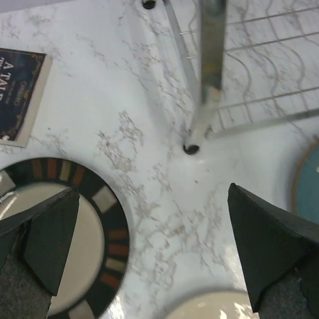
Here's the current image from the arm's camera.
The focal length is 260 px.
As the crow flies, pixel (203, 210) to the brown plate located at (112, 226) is 12.1 centimetres.
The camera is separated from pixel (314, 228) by 8.7 centimetres.
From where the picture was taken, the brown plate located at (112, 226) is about 32.3 centimetres away.
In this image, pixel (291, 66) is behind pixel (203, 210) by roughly 5.6 centimetres.
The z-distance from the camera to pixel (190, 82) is 39.6 centimetres.
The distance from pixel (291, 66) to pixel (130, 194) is 31.4 centimetres.
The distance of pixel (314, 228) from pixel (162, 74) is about 35.1 centimetres.
